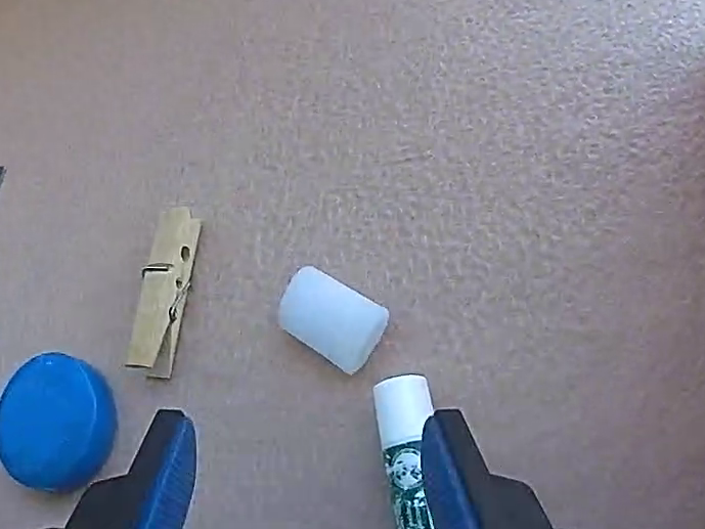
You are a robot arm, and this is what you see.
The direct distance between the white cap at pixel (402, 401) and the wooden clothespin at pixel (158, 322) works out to 3 in.
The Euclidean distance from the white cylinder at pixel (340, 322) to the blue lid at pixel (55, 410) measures 4 in.
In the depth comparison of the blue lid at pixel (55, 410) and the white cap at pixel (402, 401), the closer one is the white cap.
